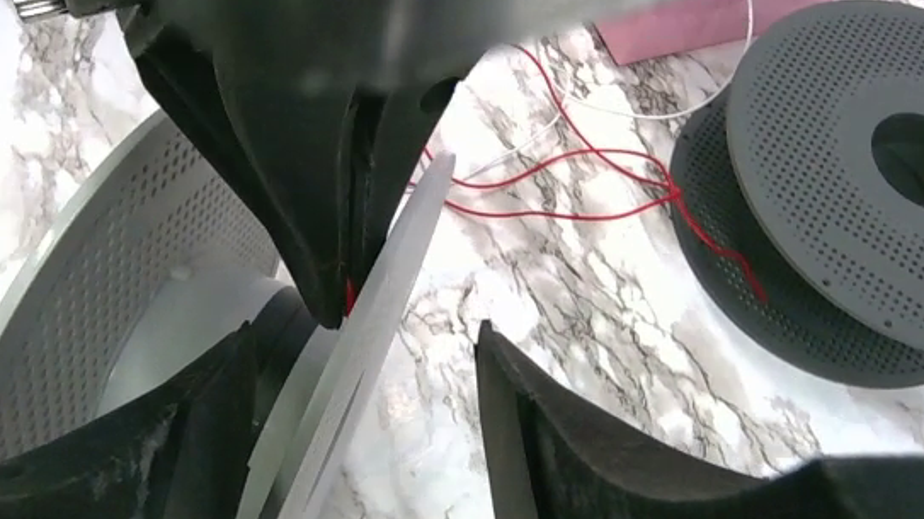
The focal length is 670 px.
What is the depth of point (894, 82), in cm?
33.9
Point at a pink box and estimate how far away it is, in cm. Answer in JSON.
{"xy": [703, 19], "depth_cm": 38.8}
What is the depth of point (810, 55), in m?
0.341
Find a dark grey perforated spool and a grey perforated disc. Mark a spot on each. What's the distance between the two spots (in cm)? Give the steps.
Dark grey perforated spool: pixel (798, 325), depth ≈ 35.0 cm
Grey perforated disc: pixel (836, 79), depth ≈ 33.6 cm
Gap in the image plane ≈ 12.7 cm
Depth gap = 35.0 − 33.6 = 1.4 cm
Straight-line distance = √(gap in the image plane² + depth gap²) = √(12.7² + 1.4²) = 12.8 cm
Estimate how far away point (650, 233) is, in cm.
37.0
